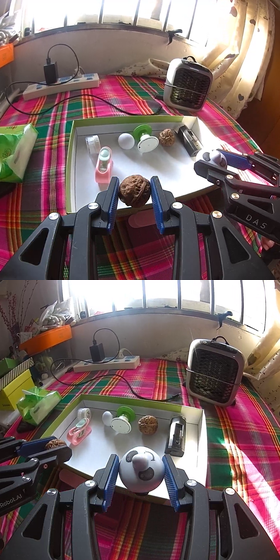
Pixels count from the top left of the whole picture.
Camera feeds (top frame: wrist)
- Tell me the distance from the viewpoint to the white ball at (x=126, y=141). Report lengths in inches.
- 7.8 inches
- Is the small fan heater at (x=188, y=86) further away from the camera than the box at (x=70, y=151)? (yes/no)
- Yes
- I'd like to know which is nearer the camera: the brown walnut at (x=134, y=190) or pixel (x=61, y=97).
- The brown walnut at (x=134, y=190)
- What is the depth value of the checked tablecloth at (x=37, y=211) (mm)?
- 113 millimeters
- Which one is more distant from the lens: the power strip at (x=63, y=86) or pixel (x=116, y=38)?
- Pixel (x=116, y=38)
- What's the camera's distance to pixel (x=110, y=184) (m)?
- 0.102 meters
